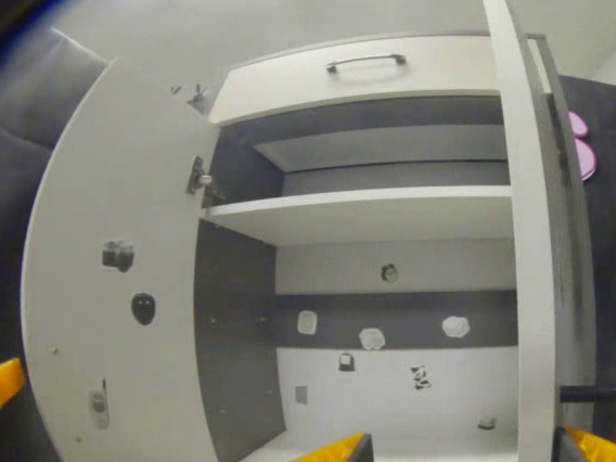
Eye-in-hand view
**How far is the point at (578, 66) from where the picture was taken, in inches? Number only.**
50.3

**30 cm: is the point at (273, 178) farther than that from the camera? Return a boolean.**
true

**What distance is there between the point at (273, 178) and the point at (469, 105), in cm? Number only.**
39.5

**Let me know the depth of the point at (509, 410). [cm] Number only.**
50.6

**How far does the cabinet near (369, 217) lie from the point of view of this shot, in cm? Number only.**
48.5

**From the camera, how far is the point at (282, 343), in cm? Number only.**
67.8

